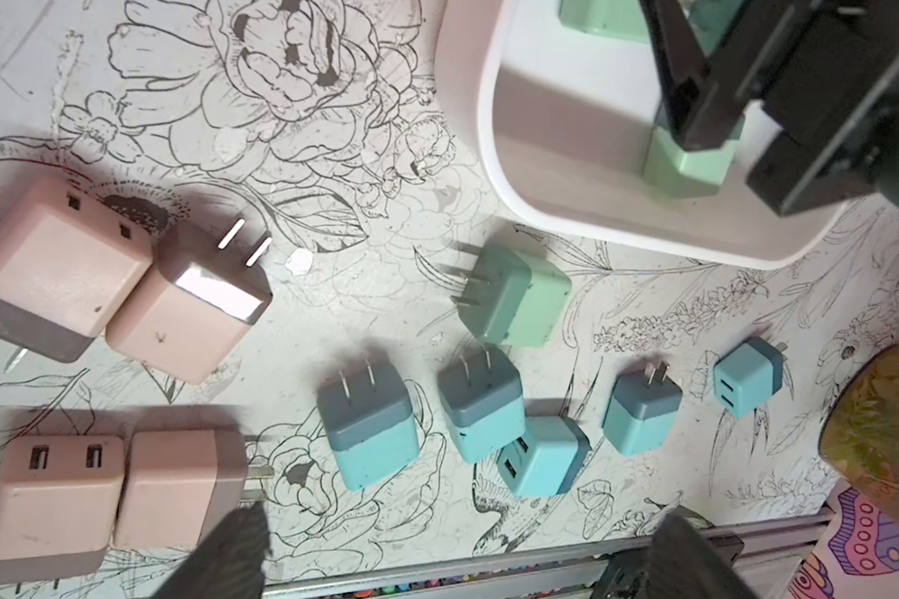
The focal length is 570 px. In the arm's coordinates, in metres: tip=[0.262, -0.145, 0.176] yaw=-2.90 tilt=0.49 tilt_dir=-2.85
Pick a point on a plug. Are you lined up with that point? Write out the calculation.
Plug: pixel (59, 480)
Where the gripper would land: (263, 189)
Offset right in the image ~ -0.088 m
Offset up in the image ~ -0.083 m
Image right, in the arm's axes = (cos(yaw), sin(yaw)) = (cos(-2.90), sin(-2.90)) = (-0.971, -0.239)
Image up, in the arm's axes = (-sin(yaw), cos(yaw)) = (0.239, -0.971)
Move = offset right * image right + offset up * image up = -0.088 * (-0.971, -0.239) + (-0.083) * (0.239, -0.971) = (0.066, 0.102) m
New position = tip + move = (0.262, -0.145) + (0.066, 0.102) = (0.328, -0.043) m
Length of the move = sqrt(0.066**2 + 0.102**2) = 0.121 m
Lined up (within 0.02 m)? 0.121 >= 0.02, so no
